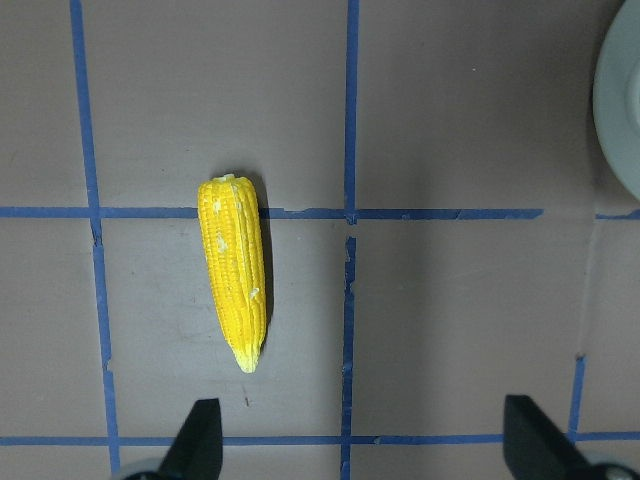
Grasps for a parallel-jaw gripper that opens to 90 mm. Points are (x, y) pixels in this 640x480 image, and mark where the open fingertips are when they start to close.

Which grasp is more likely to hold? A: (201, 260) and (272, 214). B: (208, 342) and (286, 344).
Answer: A

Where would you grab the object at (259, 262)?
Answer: [[202, 278], [276, 271]]

